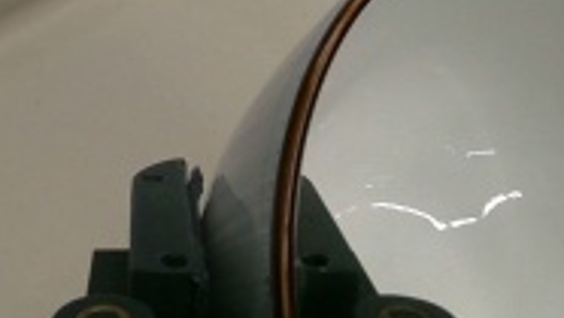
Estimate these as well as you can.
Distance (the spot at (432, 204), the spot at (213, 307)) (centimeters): 6.7
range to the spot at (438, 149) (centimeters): 13.2
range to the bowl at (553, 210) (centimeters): 13.2
